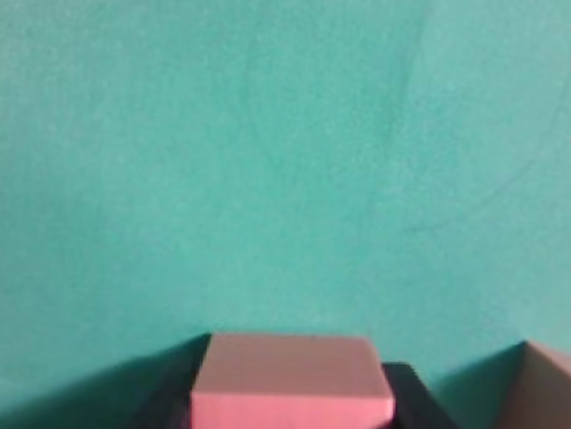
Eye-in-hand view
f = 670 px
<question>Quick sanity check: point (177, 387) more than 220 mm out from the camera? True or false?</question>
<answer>false</answer>
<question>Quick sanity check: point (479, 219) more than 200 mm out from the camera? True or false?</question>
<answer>false</answer>
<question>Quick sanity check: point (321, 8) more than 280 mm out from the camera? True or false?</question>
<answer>false</answer>
